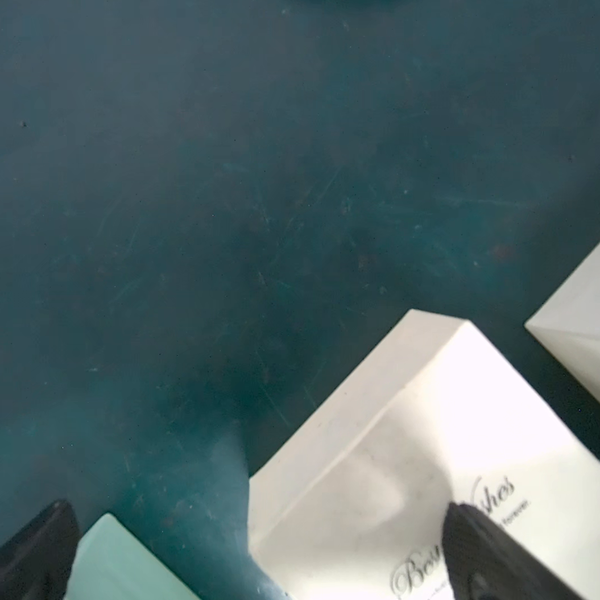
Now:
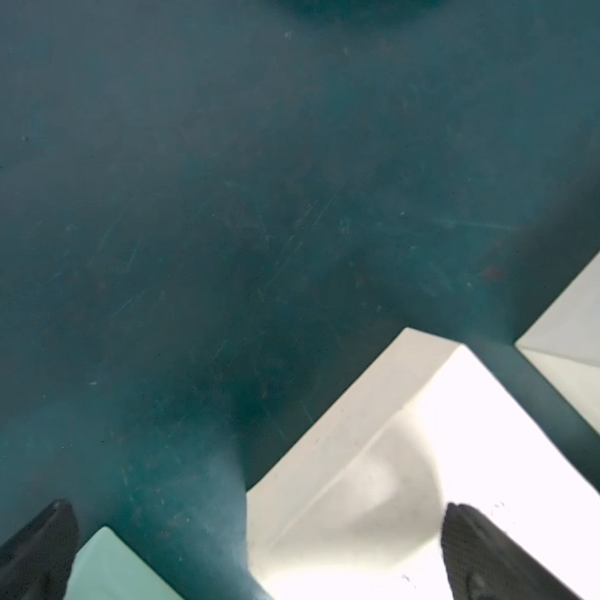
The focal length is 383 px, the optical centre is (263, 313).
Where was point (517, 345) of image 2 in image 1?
[526, 325]
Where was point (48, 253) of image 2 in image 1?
[47, 239]
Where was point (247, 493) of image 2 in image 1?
[250, 480]
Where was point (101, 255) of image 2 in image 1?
[100, 240]
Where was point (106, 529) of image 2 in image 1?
[108, 516]
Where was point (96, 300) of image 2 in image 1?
[96, 286]
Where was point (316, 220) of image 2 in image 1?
[317, 201]
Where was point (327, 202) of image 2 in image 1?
[328, 182]
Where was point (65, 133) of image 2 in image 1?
[62, 117]
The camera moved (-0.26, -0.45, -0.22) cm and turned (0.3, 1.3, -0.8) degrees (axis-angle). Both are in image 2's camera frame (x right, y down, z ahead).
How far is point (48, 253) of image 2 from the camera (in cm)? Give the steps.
Match in image 1: (47, 239)
Lens distortion: small
Without the rotation = (47, 239) rotated by (-0.3, -1.3, 0.8) degrees = (37, 237)
Shift in y = 237 - 253 = -16 px
Pixels from centre = 237 - 313 = -76 px
Depth = (focal length * move down - pixels from centre * move ahead) / shift = (383 * (-0.45) - (-76) * (-0.22)) / (-16) = (-172.35 - 16.72) / (-16) = -189.07 / (-16) = 11.8 cm
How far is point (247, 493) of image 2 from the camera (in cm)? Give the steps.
Match in image 1: (250, 480)
Lens distortion: small, but non-square pixels can throw off triangulation
Estimated depth ~ 13.2 cm
